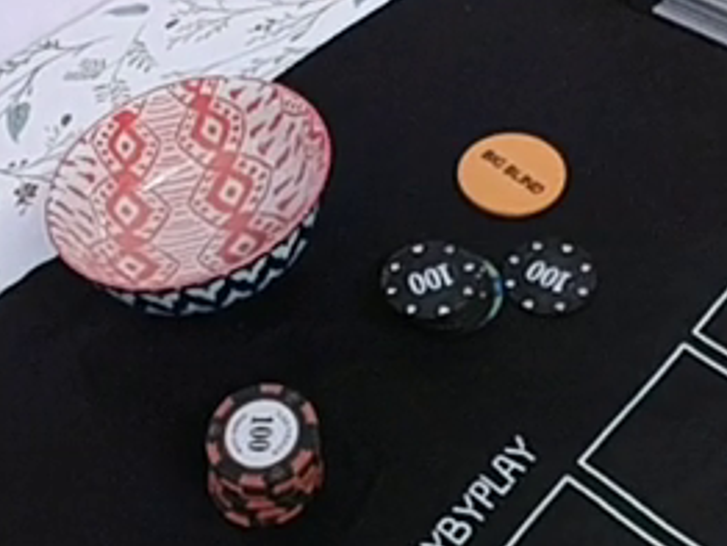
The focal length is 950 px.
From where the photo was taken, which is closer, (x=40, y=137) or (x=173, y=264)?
(x=173, y=264)

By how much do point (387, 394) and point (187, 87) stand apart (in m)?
0.162

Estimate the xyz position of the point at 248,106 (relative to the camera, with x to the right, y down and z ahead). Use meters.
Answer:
(-0.051, -0.073, 0.409)

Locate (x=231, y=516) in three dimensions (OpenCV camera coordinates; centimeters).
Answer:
(-4.8, 8.6, 33.0)

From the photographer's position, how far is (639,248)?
0.389m

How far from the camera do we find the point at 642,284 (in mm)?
378

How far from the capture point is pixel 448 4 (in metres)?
0.507

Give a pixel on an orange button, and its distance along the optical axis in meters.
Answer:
[511, 170], 0.421 meters

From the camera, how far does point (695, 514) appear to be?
12.29 inches

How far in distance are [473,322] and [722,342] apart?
100 millimetres

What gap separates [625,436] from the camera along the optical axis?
33.5 centimetres

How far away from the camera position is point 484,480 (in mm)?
332

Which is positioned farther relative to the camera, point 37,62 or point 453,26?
point 37,62

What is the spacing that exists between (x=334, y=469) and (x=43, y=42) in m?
0.343

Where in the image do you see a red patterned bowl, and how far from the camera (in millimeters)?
(187, 187), 422 millimeters

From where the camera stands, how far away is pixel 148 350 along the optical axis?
1.261 ft

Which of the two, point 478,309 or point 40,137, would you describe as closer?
point 478,309

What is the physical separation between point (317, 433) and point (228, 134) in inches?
6.12

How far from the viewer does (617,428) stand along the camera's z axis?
0.338m
